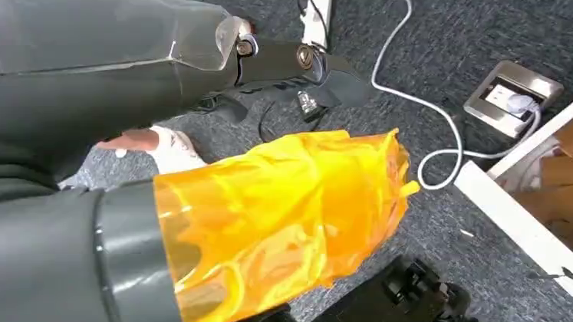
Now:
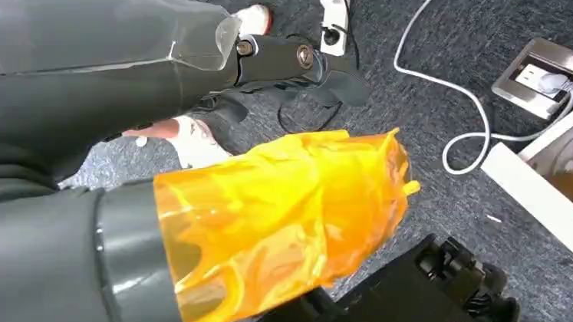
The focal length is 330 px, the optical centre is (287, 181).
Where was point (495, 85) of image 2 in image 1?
[467, 104]
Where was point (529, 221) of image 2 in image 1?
[499, 236]
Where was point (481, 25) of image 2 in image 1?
[453, 46]
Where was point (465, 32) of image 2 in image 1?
[439, 52]
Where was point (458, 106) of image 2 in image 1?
[432, 123]
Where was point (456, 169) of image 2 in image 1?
[431, 185]
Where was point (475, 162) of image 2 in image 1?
[449, 178]
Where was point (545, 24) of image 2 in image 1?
[512, 48]
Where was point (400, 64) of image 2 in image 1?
[377, 81]
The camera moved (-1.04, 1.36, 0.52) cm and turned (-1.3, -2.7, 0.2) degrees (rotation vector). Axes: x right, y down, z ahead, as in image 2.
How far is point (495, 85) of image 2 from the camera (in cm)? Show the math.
Same point in image 1: (467, 104)
Lens distortion: small
Without the rotation = (467, 104) rotated by (1.3, 2.7, -0.2) degrees = (489, 93)
Shift in y = 93 - 85 = 8 px, too small to triangulate
Estimated depth ≈ 59.0 cm
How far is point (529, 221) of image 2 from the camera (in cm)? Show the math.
Same point in image 1: (499, 236)
Lens distortion: small
Without the rotation = (499, 236) rotated by (1.3, 2.7, -0.2) degrees = (521, 229)
Shift in x = 521 - 529 = -8 px, too small to triangulate
Estimated depth ≈ 54.7 cm
